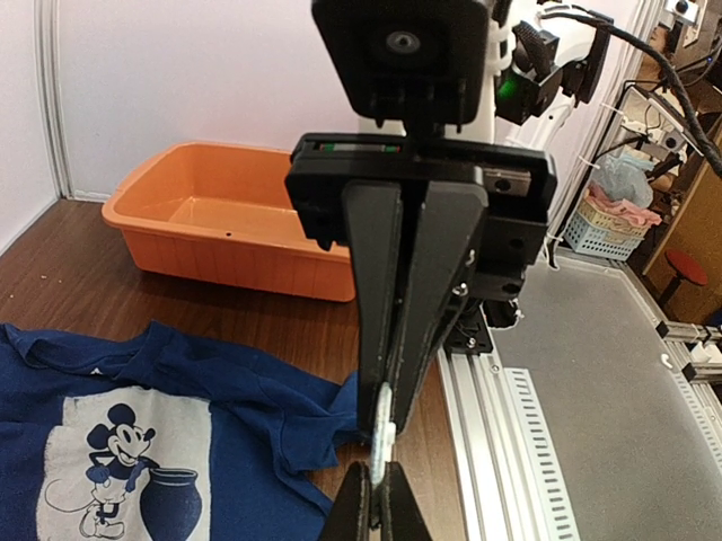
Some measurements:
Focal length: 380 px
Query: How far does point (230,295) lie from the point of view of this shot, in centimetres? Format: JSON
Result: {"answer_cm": 47.5}
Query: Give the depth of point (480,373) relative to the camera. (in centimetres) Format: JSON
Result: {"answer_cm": 45.6}
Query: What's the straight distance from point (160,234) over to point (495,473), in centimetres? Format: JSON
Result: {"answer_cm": 45.5}
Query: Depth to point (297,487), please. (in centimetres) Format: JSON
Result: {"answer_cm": 28.8}
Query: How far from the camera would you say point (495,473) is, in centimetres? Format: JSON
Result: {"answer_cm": 34.9}
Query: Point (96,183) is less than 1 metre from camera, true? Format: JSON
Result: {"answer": true}
